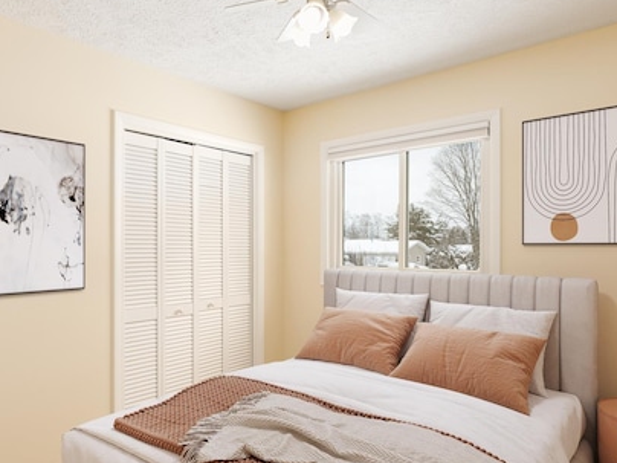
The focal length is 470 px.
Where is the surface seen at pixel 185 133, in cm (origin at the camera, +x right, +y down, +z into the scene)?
(-92, -72, 344)

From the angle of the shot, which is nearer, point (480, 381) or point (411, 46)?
point (480, 381)

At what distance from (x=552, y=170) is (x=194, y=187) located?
236 cm

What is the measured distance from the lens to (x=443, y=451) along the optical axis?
5.39ft

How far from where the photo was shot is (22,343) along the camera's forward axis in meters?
2.44

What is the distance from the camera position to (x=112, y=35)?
269 centimetres

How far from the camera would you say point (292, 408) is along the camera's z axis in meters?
1.88

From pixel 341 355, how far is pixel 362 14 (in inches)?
73.8

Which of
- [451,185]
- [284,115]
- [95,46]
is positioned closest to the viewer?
[95,46]

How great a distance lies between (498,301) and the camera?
9.90 ft

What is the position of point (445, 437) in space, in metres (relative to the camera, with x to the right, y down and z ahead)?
(0.49, 0.75, 1.76)

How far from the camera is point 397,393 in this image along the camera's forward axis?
7.65 feet

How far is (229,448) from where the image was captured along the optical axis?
5.16ft

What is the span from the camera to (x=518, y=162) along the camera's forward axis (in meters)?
3.21

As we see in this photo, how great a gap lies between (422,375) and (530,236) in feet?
3.93

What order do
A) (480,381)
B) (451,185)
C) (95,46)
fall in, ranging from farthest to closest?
(451,185) > (95,46) > (480,381)

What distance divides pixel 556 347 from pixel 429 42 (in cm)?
191

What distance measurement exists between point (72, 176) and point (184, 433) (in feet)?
5.76

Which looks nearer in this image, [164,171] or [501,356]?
[501,356]

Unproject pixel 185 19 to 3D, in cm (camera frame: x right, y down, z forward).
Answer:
(-67, -115, 254)

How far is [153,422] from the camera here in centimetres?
185

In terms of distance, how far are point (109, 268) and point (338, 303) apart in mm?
1626

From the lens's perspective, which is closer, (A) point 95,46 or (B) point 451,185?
(A) point 95,46
